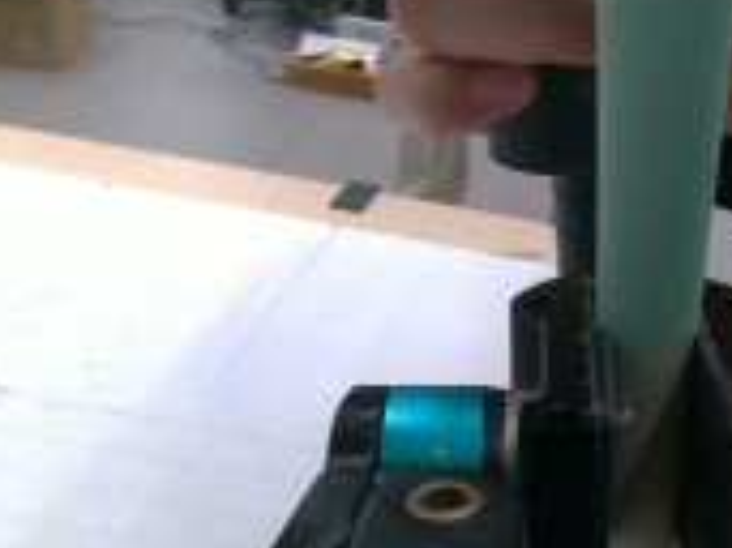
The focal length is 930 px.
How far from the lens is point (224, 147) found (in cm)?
246.4

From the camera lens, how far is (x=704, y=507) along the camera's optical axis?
8.6 centimetres

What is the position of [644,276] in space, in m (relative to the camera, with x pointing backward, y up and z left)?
(-0.086, 0.000, -0.027)

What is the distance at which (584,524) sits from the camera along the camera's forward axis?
3.02 inches

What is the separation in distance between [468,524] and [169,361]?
323 millimetres

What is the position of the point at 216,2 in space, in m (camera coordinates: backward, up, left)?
(-3.996, 1.100, 0.581)

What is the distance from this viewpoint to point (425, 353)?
400 millimetres

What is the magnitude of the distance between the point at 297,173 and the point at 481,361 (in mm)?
1977

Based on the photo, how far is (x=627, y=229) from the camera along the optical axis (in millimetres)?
85

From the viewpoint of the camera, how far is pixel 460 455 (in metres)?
0.08

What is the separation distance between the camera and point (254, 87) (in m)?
2.98

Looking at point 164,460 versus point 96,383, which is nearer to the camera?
point 164,460

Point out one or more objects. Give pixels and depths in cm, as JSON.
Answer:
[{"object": "green handle", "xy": [678, 57], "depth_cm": 7.4}]

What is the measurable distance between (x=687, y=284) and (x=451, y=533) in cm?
3.6

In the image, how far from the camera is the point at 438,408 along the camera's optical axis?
8.6cm

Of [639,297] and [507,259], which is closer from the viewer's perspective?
[639,297]

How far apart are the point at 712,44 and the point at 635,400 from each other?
0.122ft

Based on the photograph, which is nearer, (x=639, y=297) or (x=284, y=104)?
(x=639, y=297)
